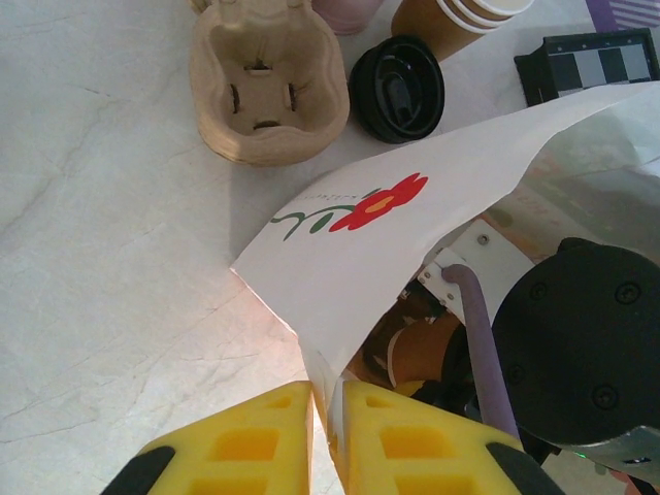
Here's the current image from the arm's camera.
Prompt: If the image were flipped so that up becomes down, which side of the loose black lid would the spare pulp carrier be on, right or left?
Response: left

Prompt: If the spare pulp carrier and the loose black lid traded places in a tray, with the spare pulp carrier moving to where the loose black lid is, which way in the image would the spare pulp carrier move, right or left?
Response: right

